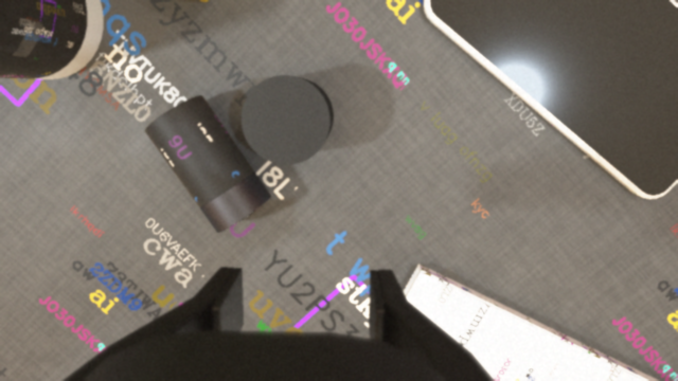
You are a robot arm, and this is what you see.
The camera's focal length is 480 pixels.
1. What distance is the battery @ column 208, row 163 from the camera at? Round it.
approximately 23 centimeters
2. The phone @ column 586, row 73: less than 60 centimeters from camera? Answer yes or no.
yes
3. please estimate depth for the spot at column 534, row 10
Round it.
approximately 23 centimeters
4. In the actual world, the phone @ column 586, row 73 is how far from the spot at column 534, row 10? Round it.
approximately 4 centimeters
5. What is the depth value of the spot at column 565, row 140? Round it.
approximately 25 centimeters
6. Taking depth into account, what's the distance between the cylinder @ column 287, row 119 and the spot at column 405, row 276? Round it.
approximately 11 centimeters
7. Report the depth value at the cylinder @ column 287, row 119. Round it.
approximately 21 centimeters
